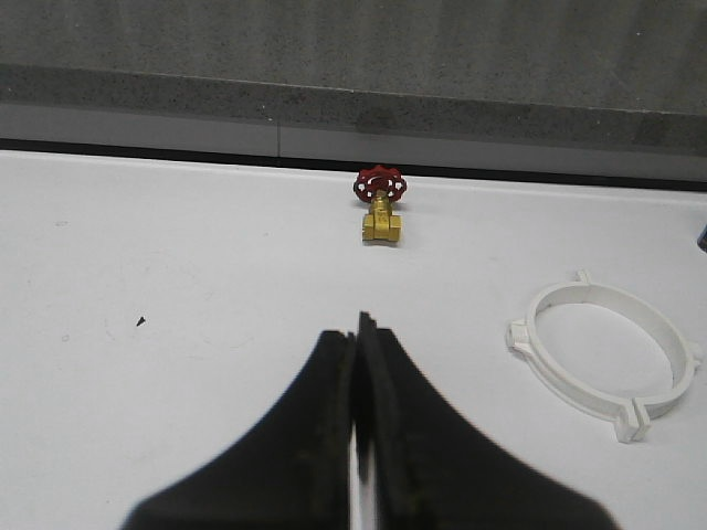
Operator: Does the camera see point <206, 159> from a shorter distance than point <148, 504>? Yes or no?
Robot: No.
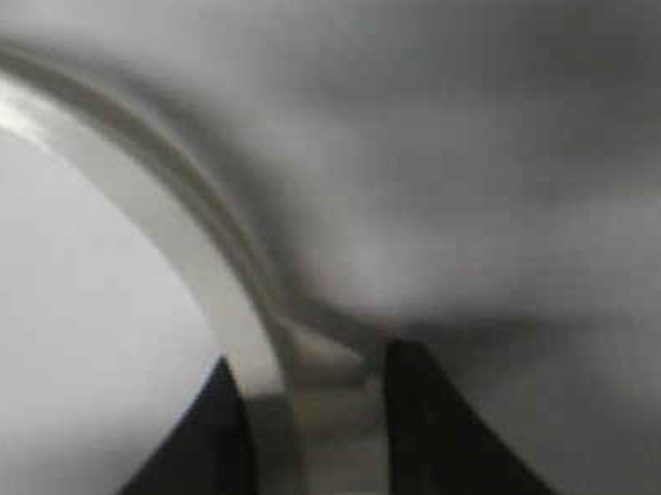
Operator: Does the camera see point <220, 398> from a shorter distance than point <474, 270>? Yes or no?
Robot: Yes.
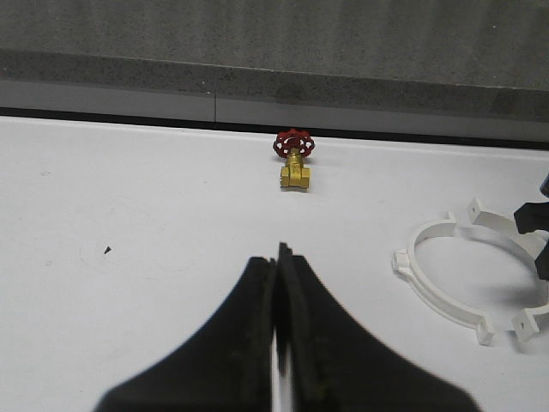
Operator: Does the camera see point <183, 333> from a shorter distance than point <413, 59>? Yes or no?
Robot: Yes.
